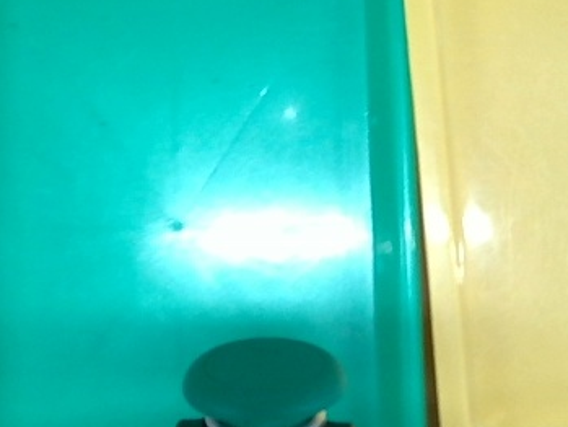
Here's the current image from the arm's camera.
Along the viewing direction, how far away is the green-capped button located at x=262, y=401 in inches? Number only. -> 5.7
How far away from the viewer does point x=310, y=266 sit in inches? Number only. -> 13.4
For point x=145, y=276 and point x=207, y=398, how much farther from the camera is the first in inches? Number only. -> 7.6
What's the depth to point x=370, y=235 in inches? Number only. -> 13.4
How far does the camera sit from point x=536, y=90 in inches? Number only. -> 13.7
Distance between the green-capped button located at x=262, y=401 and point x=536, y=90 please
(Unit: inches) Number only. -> 10.8
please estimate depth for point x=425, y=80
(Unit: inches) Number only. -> 12.6
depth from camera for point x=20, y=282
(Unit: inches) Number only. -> 13.4
